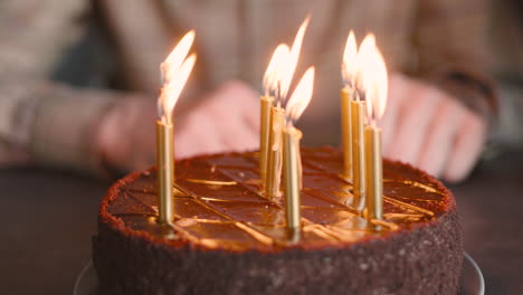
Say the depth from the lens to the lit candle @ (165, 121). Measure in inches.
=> 17.5 in.
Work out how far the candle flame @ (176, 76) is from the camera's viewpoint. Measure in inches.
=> 17.9 in.
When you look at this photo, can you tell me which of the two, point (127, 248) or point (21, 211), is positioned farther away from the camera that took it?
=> Point (21, 211).
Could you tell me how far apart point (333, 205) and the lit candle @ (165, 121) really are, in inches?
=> 3.9 in.
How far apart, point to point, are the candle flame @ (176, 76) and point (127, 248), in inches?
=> 3.5 in.
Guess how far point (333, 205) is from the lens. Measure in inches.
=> 18.7 in.
